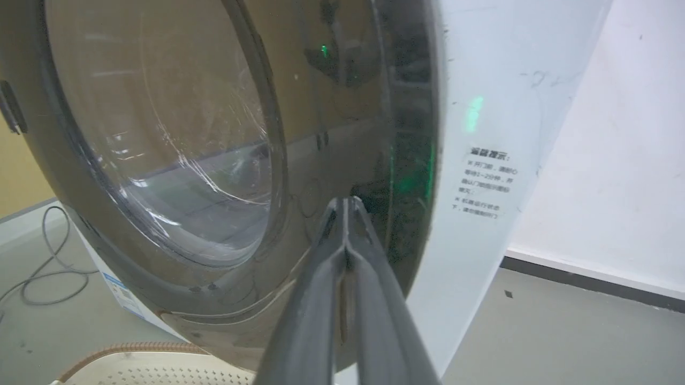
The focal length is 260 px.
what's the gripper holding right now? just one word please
nothing
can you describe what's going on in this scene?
a closed gripper is in front of a white machine with a big round glass door, which looks like a front-loading washer or dryer. there's a light-coloured basket with holes at the bottom left and a grey cable on the floor. the floor is grey and there's a white wall on the right.
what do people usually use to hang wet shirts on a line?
clothes pegs
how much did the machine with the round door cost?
i can't tell its price from a photo.
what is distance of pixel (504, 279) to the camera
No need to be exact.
71 centimeters
